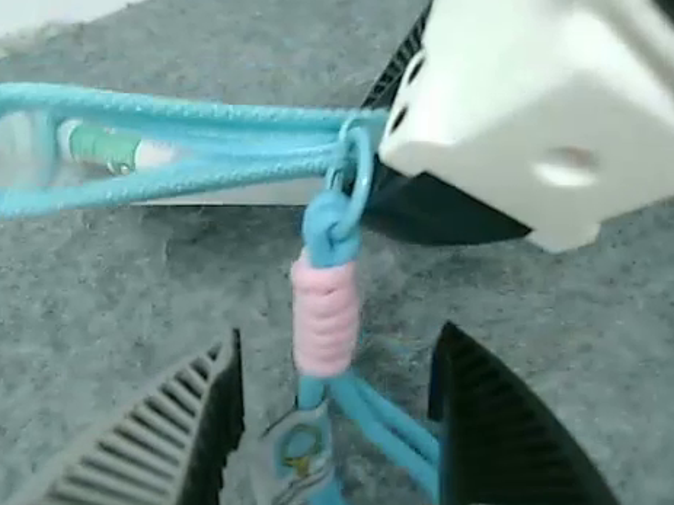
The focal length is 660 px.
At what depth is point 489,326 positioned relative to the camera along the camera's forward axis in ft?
0.752

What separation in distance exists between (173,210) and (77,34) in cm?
15.7

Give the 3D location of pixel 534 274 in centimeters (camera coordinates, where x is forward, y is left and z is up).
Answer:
(23.8, -7.1, -0.8)

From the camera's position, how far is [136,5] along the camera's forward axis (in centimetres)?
37.2

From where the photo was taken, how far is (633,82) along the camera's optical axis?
76 millimetres

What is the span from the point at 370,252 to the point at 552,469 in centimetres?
16.6

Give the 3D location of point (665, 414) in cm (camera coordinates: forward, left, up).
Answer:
(20.6, -10.0, -4.9)

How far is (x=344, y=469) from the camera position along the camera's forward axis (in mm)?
209

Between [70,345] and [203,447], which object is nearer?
[203,447]

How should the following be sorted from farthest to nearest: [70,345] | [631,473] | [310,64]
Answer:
[310,64], [70,345], [631,473]

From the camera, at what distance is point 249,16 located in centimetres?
35.0

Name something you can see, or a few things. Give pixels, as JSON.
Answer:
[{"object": "small tag", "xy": [293, 459]}, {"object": "blue pull cord", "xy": [392, 444]}, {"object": "pink knot", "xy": [323, 312]}]

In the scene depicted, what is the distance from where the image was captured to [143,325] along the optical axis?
25.1 cm

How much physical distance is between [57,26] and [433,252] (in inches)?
10.83

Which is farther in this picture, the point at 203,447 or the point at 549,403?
the point at 549,403

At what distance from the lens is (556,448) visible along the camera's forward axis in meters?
0.093

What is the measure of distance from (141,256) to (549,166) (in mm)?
208

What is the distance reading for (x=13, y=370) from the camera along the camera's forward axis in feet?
0.819
